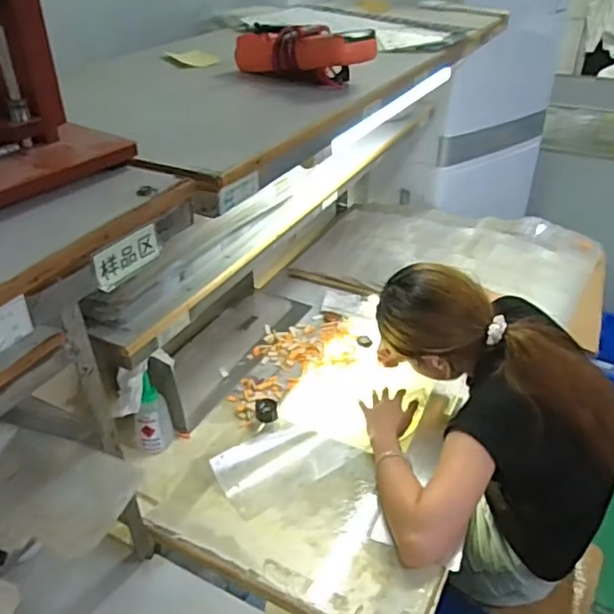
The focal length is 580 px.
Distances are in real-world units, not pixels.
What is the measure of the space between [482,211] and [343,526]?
150.8cm

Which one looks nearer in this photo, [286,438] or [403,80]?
[403,80]

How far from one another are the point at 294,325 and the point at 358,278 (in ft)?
0.859

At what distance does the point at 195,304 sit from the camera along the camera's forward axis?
0.751 meters

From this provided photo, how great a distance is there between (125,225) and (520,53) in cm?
179.8

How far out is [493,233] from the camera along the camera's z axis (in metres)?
1.621

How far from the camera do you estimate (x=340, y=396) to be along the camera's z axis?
3.665ft

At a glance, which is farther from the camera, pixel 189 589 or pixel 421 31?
pixel 421 31

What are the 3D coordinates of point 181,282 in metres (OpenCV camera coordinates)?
(-0.165, -0.032, 0.756)

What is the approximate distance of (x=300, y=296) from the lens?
1.433 metres

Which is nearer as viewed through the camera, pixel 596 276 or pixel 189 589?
pixel 189 589

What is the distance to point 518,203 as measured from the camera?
6.805ft

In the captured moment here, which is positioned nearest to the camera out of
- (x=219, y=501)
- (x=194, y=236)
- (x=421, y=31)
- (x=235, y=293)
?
(x=194, y=236)

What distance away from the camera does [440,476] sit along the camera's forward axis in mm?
865

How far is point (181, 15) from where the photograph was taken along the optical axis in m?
1.216

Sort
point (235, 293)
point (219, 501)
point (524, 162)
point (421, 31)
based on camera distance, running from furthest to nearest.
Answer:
1. point (524, 162)
2. point (235, 293)
3. point (421, 31)
4. point (219, 501)

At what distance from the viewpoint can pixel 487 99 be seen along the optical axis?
190.4 cm

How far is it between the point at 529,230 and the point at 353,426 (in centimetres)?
88.7

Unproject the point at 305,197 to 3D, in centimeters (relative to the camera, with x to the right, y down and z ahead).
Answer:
(-0.2, -18.9, 100.0)

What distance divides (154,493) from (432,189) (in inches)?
49.74

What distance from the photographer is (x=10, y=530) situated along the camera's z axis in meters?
0.575

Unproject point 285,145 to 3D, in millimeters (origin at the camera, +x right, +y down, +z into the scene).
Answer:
(-21, -153, 544)

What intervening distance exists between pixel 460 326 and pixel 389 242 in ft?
2.228
